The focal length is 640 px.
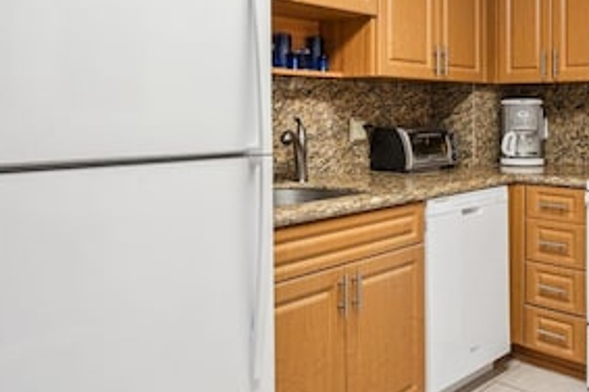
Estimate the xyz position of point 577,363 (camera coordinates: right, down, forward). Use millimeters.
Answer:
(1231, 717, 2759)

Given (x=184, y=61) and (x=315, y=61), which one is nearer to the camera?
(x=184, y=61)

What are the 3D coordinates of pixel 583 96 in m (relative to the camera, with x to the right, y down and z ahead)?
(1.50, -0.51, 3.15)

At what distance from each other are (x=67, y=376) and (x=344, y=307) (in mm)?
1014

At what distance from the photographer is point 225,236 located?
1496 mm

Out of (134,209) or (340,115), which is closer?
(134,209)

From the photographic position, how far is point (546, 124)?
3.31m

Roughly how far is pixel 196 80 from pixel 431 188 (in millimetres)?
1270

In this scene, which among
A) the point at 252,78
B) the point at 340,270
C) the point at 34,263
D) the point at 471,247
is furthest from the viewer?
the point at 471,247

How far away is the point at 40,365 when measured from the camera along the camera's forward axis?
125cm

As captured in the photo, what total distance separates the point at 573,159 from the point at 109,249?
8.71ft

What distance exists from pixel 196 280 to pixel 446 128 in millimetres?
2320

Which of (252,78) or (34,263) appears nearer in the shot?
(34,263)

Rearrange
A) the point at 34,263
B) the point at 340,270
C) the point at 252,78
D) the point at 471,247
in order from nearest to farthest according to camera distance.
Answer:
the point at 34,263, the point at 252,78, the point at 340,270, the point at 471,247

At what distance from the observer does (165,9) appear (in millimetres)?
1330

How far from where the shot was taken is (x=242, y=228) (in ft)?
4.99

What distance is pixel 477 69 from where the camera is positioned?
3.13m

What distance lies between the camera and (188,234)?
143 centimetres

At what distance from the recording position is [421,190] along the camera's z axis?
2363mm

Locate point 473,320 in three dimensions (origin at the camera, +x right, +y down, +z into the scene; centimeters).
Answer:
(75, 50, 267)

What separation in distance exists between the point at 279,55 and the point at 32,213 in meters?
1.56

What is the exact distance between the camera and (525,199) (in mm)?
2808

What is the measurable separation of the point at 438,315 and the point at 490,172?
0.88 metres
